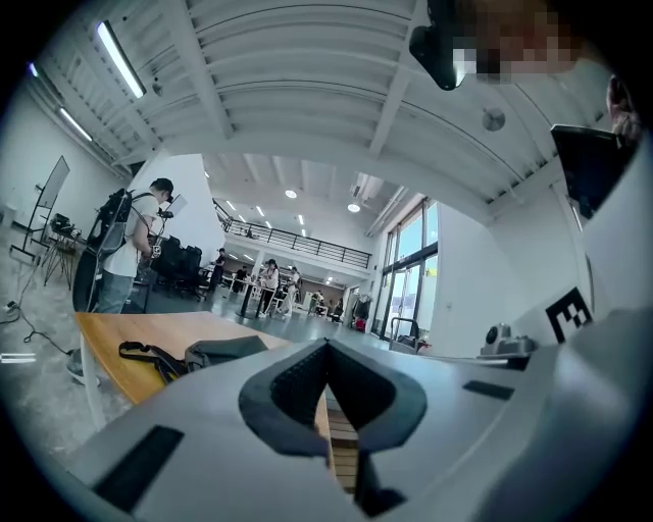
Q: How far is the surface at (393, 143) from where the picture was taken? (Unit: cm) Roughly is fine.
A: About 137 centimeters from the camera.
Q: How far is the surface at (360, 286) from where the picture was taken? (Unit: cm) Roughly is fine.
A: About 645 centimeters from the camera.
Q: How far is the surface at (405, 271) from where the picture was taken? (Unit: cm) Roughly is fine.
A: About 447 centimeters from the camera.
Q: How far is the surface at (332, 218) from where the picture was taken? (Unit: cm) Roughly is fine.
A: About 667 centimeters from the camera.
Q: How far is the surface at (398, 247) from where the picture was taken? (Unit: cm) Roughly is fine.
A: About 530 centimeters from the camera.
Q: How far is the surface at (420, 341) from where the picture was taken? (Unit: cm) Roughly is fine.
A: About 245 centimeters from the camera.
